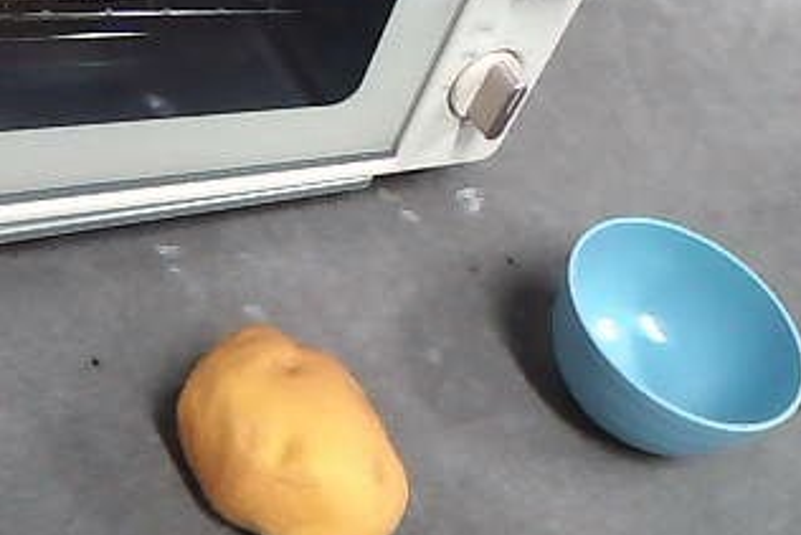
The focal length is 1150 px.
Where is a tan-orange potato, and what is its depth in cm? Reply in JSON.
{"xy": [295, 442], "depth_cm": 39.5}
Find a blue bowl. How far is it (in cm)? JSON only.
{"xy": [678, 335], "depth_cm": 56.2}
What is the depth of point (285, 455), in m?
0.393
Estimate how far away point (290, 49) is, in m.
0.444
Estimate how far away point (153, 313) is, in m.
0.466
